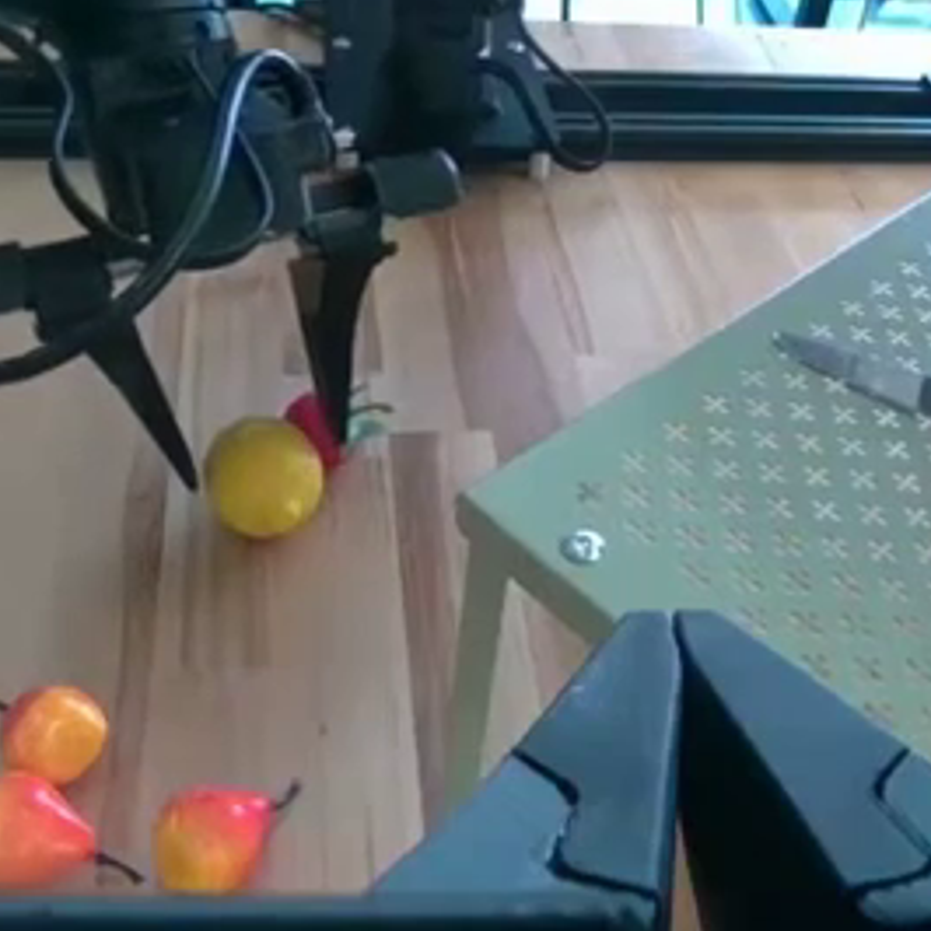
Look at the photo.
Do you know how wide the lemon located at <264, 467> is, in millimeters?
approximately 41 mm
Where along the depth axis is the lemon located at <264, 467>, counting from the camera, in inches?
approximately 16.3 in
